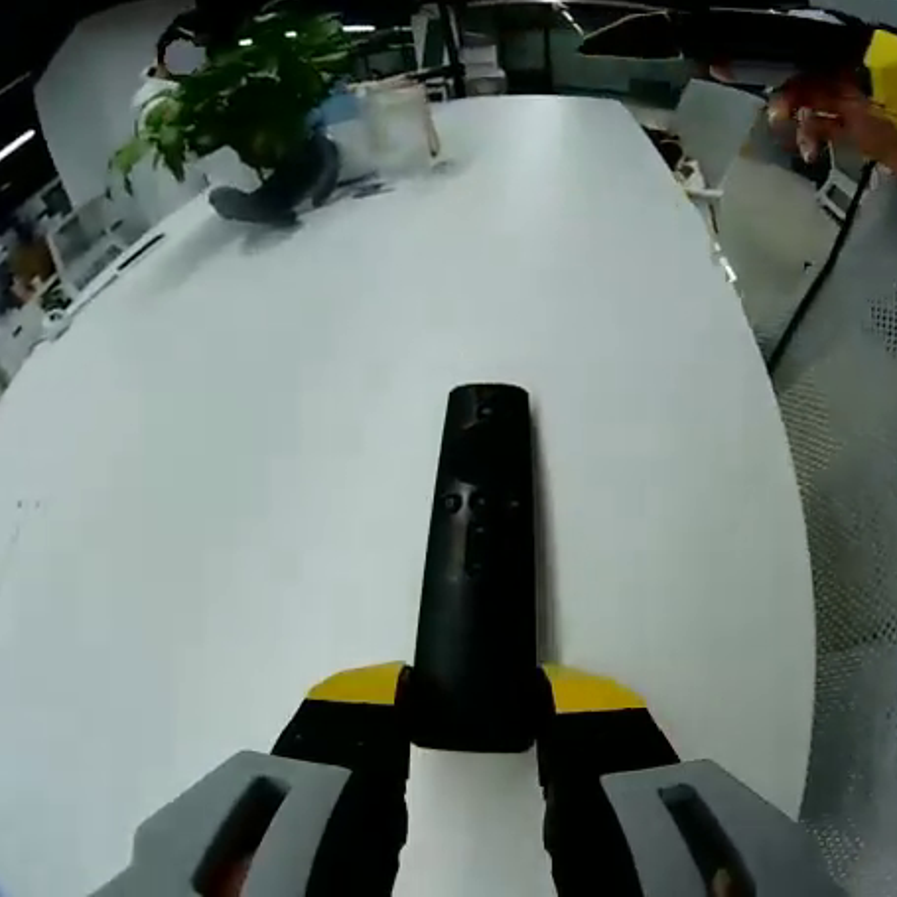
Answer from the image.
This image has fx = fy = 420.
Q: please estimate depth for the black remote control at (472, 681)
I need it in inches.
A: 4.3 in
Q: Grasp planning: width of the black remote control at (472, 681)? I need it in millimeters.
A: 36 mm
